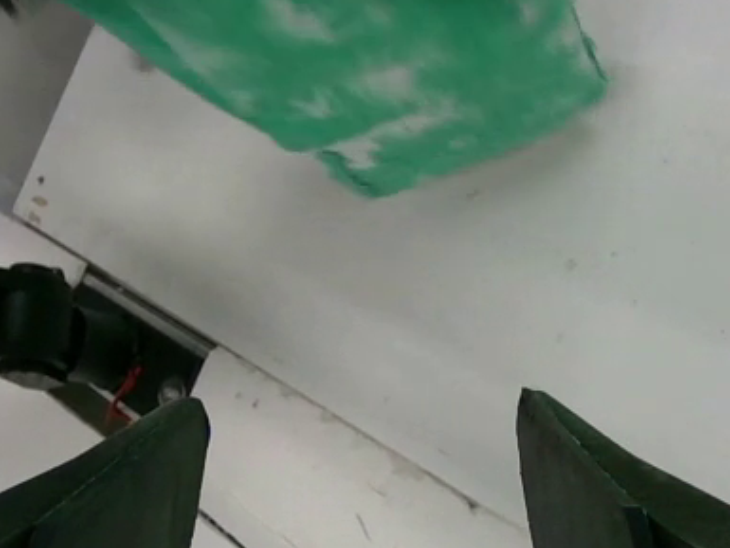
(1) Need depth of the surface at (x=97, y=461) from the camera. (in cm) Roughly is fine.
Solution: 11
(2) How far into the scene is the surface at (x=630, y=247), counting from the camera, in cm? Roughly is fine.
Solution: 45
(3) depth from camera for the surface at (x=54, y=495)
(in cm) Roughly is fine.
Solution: 9
